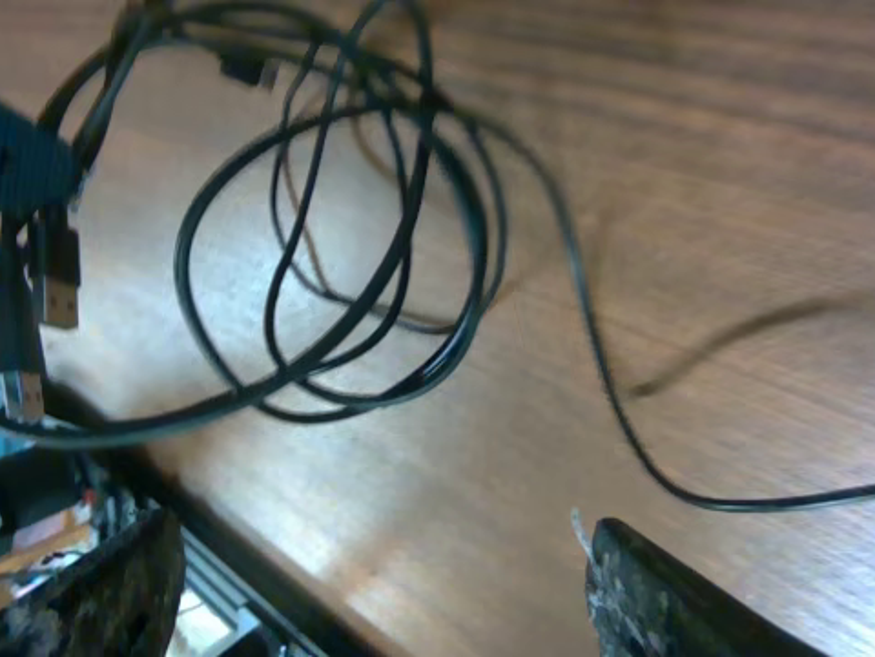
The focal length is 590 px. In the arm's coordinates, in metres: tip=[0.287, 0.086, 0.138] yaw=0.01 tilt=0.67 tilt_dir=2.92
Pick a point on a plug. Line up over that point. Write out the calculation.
Plug: at (17, 344)
Going straight down, the gripper lands at: (653, 332)
Offset right in the picture ≈ -0.118 m
Offset up in the picture ≈ 0.012 m (measured in the arm's xy plane; from this camera angle, the point appears below the landing spot)
Picture right, in the arm's axes = (cos(yaw), sin(yaw)) = (cos(0.01), sin(0.01)) = (1.000, 0.010)
Picture up, in the arm's axes = (-sin(yaw), cos(yaw)) = (-0.010, 1.000)
Move = offset right · picture right + offset up · picture up = -0.118 · (1.000, 0.010) + 0.012 · (-0.010, 1.000) = (-0.118, 0.011) m
Goal = tip + move = (0.287, 0.086) + (-0.118, 0.011) = (0.169, 0.097) m
Length of the move = √((-0.118)² + 0.011²) = 0.119 m
Lined up to begin with (within 0.02 m)? 0.119 ≥ 0.02, so no
